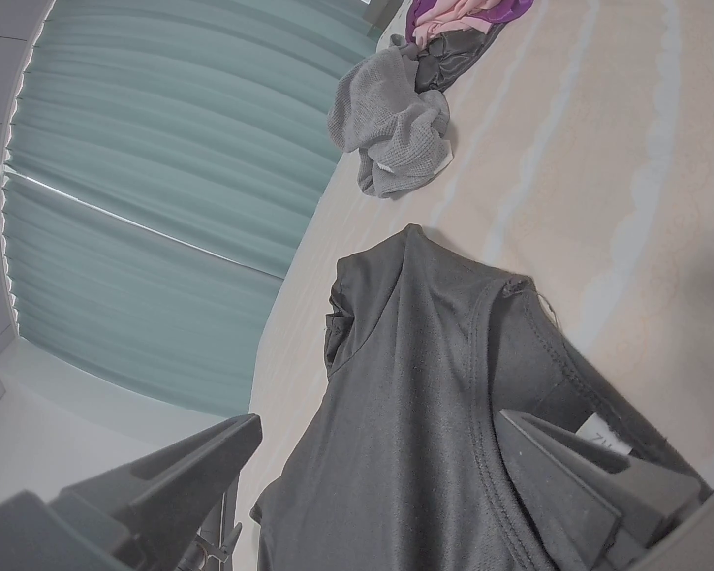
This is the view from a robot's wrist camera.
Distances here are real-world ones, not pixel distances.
distance from the point at (244,515) to the point at (467,162) is roughly 874 millimetres
From where the picture was taken, the point at (304,301) is about 587 millimetres away.
The point at (244,515) lies at roughly 501 millimetres from the camera.
